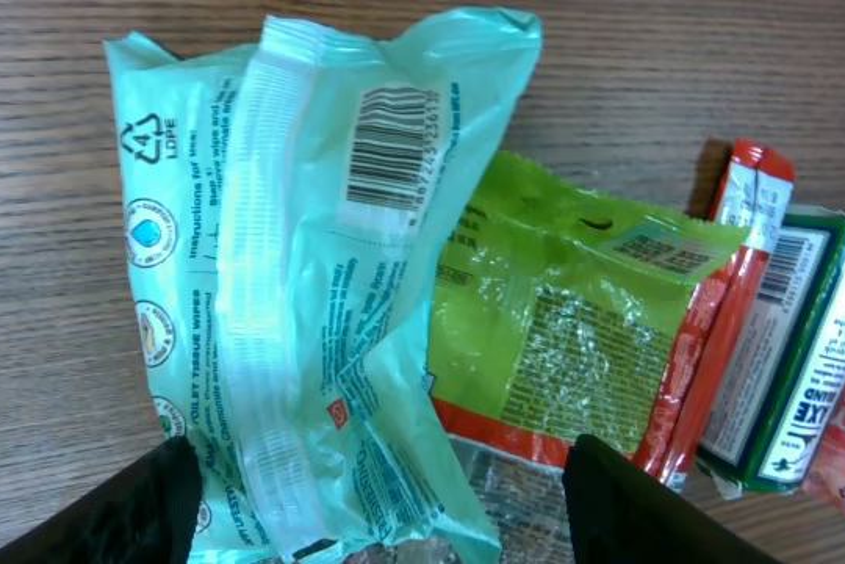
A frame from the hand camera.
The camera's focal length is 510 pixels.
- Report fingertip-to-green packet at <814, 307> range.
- 163 mm
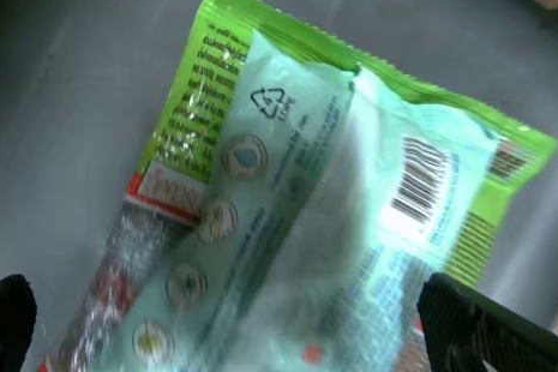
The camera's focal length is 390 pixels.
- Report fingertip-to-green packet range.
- 43 mm
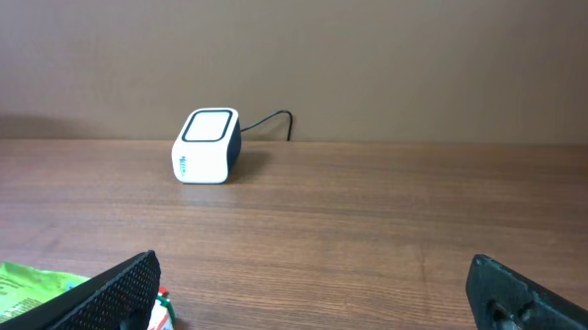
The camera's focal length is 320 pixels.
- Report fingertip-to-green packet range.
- 356 mm
